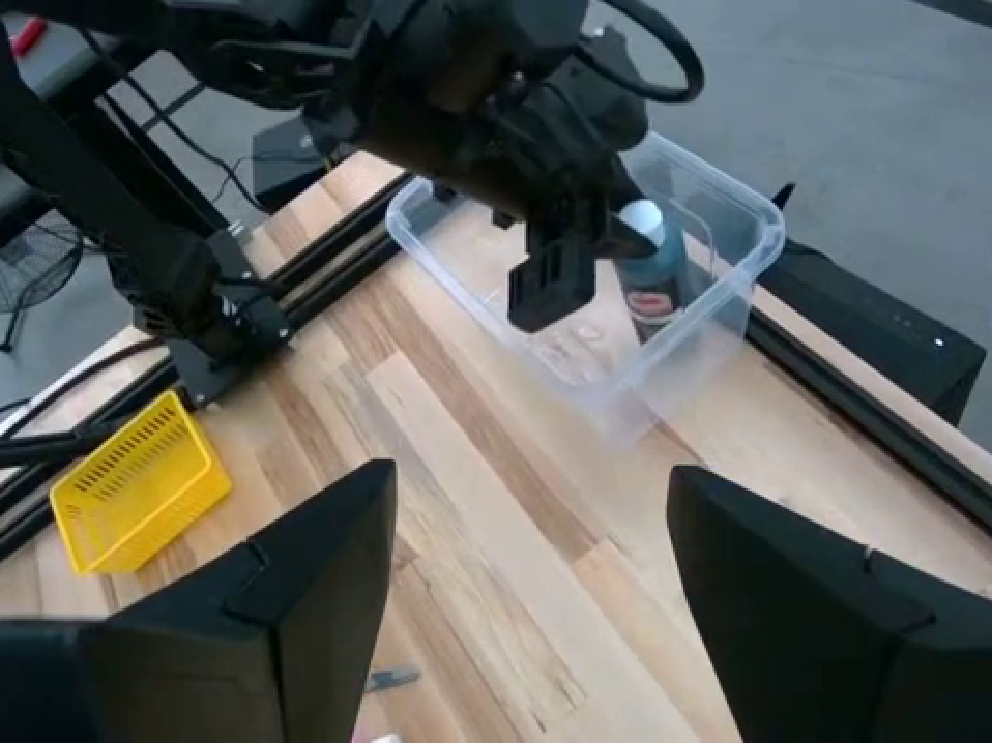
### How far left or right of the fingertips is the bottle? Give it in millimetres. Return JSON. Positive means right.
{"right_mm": 108}

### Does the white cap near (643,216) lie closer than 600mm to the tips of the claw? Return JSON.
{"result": true}

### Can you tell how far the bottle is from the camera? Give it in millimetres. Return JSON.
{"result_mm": 452}

